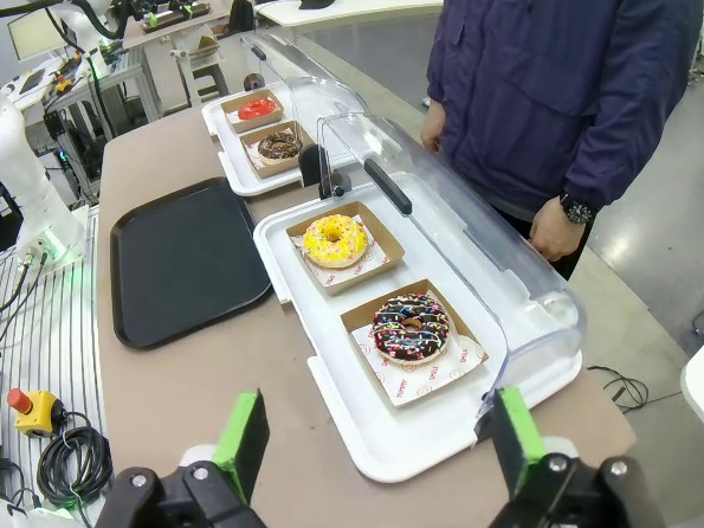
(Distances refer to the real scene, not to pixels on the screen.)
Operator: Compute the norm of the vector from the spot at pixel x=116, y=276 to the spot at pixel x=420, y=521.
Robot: 64.2 centimeters
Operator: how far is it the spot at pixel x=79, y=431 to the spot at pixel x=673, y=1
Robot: 110.7 centimeters
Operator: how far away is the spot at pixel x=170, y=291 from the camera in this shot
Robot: 66.2 centimeters
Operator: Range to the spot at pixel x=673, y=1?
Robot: 34.9 centimeters
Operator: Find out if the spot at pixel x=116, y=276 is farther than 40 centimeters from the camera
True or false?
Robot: true
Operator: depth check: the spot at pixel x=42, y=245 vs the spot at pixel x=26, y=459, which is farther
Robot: the spot at pixel x=42, y=245
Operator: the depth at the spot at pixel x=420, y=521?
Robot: 37.4 centimeters
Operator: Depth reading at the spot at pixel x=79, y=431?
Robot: 61.5 centimeters
